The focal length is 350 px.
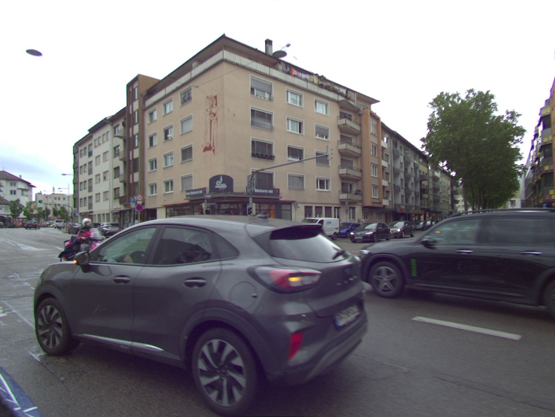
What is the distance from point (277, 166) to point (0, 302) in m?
26.2

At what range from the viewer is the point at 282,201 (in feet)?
111

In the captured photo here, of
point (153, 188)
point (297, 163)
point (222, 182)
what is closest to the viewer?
point (222, 182)

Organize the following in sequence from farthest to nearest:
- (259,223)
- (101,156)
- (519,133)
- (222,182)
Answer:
(101,156) > (519,133) > (259,223) > (222,182)

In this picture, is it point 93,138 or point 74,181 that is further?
point 74,181

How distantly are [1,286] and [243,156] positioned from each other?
21080 millimetres

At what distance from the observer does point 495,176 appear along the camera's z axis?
46.6 metres

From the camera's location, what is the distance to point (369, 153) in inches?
1782

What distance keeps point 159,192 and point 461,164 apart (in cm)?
3606

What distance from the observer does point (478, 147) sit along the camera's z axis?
42762 mm

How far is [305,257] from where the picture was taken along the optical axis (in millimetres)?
3186

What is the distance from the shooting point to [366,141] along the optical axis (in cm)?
4300

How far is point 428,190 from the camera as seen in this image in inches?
3142

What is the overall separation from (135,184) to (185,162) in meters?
12.1

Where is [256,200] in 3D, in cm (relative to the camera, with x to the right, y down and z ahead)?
(-190, -67, 3060)

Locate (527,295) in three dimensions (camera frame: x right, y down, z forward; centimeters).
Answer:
(377, 127, 525)

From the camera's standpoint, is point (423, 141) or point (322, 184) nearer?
point (322, 184)

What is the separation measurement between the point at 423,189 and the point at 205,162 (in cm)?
5935

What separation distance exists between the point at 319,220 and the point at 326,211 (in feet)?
5.07

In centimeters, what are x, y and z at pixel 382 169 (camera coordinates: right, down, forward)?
(1497, -540, 4934)

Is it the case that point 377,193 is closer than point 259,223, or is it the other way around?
point 259,223

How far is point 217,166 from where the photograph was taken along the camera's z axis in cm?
2989

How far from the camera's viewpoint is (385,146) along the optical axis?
5418 cm
